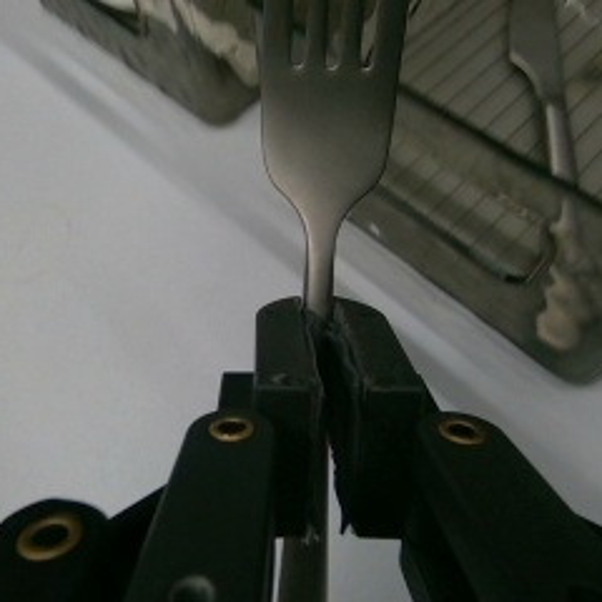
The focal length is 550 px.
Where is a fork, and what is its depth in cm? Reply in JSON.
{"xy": [324, 101], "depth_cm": 10.2}
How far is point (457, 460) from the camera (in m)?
0.07
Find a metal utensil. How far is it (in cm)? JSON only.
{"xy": [535, 56], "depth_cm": 23.8}
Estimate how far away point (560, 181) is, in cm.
12.7
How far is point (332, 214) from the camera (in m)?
0.11
